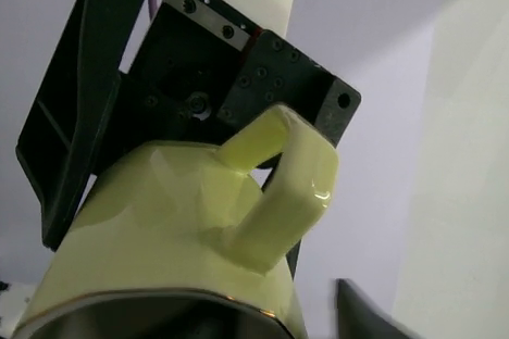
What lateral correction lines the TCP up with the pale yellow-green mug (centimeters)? 2.8cm to the left
